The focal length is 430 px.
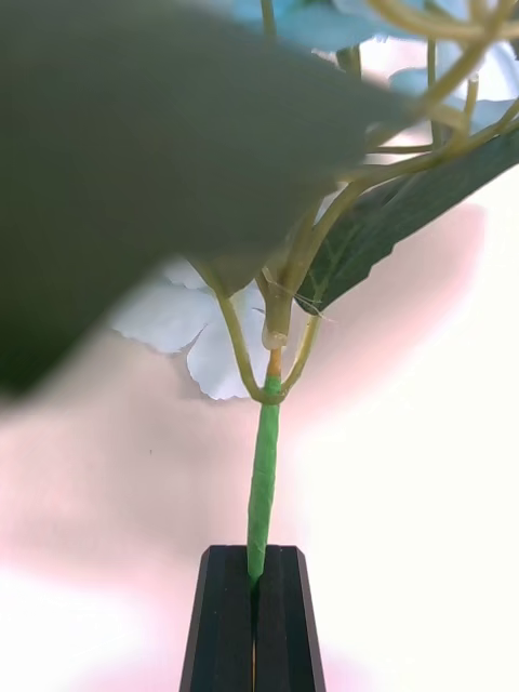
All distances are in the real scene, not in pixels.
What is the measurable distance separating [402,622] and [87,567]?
11.7cm

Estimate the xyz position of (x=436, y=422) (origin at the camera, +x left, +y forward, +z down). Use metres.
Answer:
(-0.068, 0.160, 0.029)

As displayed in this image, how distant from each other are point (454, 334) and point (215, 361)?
3.62 inches

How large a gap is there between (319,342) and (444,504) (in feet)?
0.267

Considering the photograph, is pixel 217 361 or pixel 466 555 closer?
pixel 217 361

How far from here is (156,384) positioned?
13.6 centimetres

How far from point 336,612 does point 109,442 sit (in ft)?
0.336

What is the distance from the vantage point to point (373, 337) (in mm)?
153

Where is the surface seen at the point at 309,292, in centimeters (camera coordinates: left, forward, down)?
(-1.8, 14.8, -1.9)

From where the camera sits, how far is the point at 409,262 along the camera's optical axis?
156 mm

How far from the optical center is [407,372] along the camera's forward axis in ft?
0.514

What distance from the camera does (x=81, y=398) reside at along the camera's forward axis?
0.428 feet

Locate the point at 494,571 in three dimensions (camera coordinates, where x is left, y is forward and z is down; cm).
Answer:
(-9.5, 16.8, 9.1)

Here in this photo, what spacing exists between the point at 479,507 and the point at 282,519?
8.1 cm

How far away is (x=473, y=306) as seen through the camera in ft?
0.535

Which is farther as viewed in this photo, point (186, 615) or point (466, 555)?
point (466, 555)

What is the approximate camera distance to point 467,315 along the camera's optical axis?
0.162 meters

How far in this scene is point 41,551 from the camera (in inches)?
5.10

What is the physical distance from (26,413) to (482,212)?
177mm

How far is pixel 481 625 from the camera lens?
6.59 inches
